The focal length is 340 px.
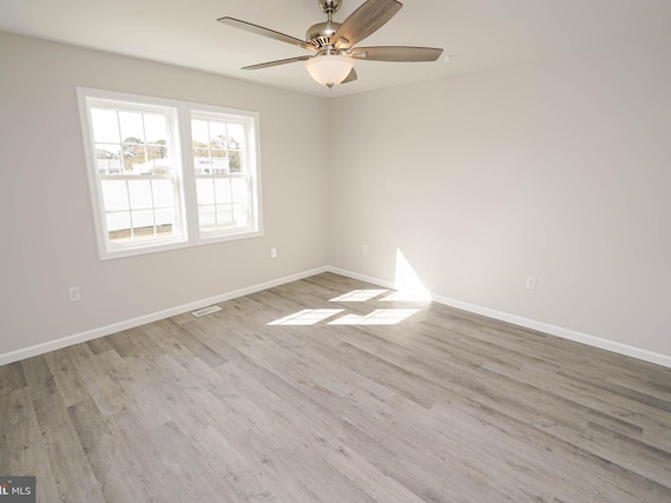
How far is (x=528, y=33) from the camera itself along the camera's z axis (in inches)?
95.2

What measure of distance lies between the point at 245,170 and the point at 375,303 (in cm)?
224

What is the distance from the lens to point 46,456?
6.03 ft

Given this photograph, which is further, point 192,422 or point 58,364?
point 58,364

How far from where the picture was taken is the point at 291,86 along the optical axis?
159 inches

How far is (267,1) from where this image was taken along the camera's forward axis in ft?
6.40

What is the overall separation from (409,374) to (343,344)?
0.67 m

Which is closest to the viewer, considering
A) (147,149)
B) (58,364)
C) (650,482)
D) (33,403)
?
(650,482)

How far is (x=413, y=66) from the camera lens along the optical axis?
320cm

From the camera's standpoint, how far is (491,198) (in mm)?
3465

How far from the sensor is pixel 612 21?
2.22 metres

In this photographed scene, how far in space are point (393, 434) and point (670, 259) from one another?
2521 millimetres

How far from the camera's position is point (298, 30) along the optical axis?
7.68 ft

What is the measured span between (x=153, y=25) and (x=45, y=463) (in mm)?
2721

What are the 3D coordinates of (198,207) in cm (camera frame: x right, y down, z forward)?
(-151, -48, 374)

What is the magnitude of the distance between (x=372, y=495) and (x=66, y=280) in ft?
9.62

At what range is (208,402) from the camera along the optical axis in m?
2.30

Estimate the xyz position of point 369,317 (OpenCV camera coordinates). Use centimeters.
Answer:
(36, 70, 364)

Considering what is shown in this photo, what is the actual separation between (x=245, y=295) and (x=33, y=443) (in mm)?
2457

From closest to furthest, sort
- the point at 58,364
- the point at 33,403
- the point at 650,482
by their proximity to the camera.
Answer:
1. the point at 650,482
2. the point at 33,403
3. the point at 58,364

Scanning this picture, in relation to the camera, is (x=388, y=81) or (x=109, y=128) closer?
(x=109, y=128)

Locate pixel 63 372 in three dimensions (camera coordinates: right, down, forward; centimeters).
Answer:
(-208, 93, 259)

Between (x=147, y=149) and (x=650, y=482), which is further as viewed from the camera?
(x=147, y=149)
